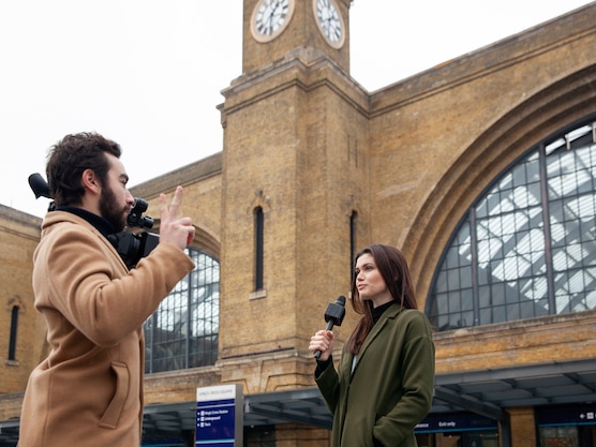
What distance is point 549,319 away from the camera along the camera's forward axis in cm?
1661

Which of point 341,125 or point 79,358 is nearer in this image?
point 79,358

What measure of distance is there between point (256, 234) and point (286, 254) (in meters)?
1.52

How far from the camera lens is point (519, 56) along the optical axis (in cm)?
2083

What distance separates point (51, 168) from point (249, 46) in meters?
22.3

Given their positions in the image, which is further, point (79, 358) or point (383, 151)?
point (383, 151)

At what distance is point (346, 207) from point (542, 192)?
512 centimetres

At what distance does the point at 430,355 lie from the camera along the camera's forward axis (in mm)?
3145

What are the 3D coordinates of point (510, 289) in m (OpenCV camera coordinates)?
(5.43, 1.70, 20.49)

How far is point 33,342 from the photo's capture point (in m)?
33.1

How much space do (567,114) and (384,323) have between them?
739 inches

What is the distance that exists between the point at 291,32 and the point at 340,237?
6.18m

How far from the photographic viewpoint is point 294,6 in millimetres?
22922

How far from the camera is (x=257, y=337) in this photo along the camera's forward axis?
20.8m

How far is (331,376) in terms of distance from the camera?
11.2 feet

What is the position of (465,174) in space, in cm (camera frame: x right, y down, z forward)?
(454, -133, 2172)

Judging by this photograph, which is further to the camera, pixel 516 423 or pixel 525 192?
pixel 525 192

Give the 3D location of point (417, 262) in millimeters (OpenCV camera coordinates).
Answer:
(3291, 1062, 22101)

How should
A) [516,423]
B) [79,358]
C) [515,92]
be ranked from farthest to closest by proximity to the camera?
[515,92], [516,423], [79,358]

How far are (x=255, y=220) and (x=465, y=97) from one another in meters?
6.59

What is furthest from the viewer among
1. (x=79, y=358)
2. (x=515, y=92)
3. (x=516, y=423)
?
(x=515, y=92)

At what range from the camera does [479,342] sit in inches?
691

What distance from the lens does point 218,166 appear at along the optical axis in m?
28.3
